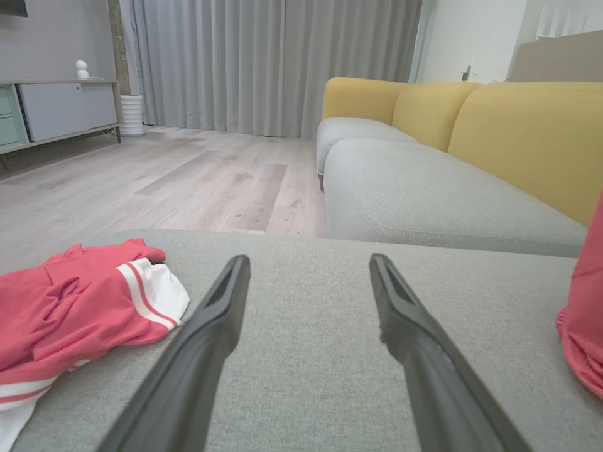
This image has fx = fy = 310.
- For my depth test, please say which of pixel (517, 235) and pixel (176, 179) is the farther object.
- Of pixel (517, 235) and pixel (176, 179), the one with the larger depth is pixel (176, 179).
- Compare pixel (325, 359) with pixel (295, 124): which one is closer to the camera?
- Between pixel (325, 359) and pixel (295, 124), the one more in the foreground is pixel (325, 359).
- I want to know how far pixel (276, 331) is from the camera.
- The photo places pixel (276, 331) at a depth of 10.5 in.
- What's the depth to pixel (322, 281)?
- The scene depth at pixel (322, 281) is 13.5 in.
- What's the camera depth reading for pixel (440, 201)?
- The distance from the camera to pixel (440, 201) comes out to 27.7 in.
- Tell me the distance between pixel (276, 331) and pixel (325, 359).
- Pixel (325, 359) lies at a distance from pixel (276, 331) of about 2.0 in.
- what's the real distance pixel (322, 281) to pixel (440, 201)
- Straight-line distance, pixel (322, 281) to pixel (440, 201): 19.0 in.
